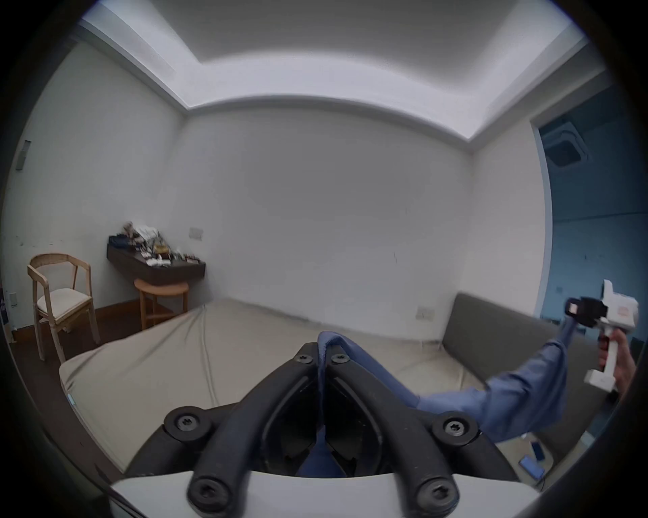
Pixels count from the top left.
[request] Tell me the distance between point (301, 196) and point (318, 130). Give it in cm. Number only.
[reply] 66
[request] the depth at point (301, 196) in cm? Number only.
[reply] 150
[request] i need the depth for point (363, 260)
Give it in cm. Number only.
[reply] 149
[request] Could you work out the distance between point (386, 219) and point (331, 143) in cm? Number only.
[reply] 81
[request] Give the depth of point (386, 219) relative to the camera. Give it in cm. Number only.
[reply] 147
